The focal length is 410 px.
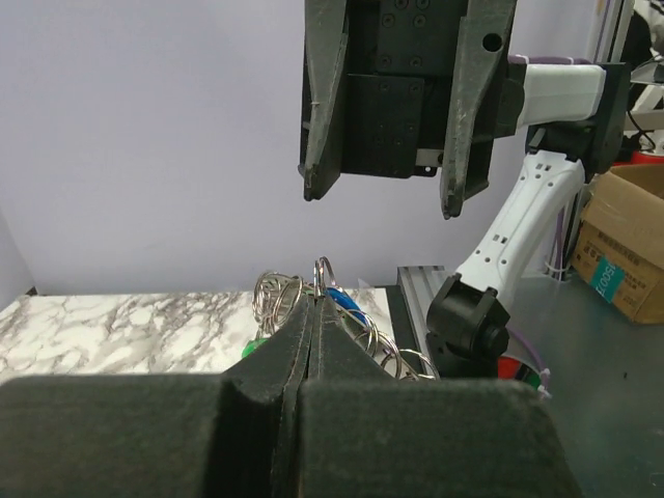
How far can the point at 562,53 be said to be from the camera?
2.054 feet

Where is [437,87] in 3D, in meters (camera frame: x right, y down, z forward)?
(0.049, -0.079, 0.192)

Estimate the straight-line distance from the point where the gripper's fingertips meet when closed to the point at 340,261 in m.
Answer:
0.650

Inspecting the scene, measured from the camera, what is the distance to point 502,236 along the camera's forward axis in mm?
469

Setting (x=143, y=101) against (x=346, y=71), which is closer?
(x=346, y=71)

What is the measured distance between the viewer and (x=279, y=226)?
765 millimetres

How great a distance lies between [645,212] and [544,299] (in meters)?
0.206

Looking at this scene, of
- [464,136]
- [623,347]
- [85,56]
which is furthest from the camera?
[85,56]

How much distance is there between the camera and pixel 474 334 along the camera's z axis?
44.4cm

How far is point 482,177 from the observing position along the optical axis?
0.204 metres

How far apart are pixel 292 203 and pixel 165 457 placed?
2.379 ft

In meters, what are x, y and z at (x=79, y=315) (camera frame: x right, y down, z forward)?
(-0.453, 0.110, 0.714)

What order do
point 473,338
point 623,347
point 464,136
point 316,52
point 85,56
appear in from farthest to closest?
1. point 85,56
2. point 623,347
3. point 473,338
4. point 316,52
5. point 464,136

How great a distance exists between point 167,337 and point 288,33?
20.15 inches

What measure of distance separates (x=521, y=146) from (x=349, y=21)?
2.046 feet

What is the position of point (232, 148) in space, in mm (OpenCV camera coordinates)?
(-175, -181, 698)

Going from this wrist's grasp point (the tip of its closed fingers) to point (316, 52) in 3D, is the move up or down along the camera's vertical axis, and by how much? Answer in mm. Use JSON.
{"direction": "up", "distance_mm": 104}

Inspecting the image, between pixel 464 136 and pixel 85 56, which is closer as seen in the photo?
pixel 464 136

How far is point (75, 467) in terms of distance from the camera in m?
0.029

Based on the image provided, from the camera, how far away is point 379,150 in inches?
7.93

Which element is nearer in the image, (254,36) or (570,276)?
(254,36)

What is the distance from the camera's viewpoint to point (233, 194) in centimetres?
73.6

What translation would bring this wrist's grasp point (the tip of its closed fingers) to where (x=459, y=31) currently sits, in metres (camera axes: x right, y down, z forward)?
(0.059, -0.113, 0.021)

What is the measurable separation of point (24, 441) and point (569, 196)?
537 mm

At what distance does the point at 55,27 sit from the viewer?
0.612 m

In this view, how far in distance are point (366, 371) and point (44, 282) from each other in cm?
96.2

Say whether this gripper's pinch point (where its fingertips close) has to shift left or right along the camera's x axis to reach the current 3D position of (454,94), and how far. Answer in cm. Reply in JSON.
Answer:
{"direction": "right", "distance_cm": 5.3}
